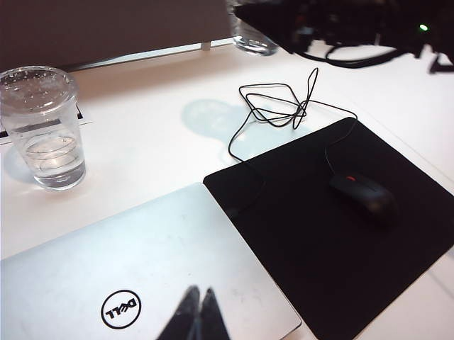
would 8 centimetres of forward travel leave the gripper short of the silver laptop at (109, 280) yes
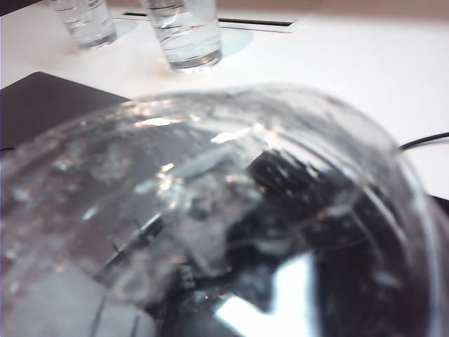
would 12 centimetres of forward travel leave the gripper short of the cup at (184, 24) yes
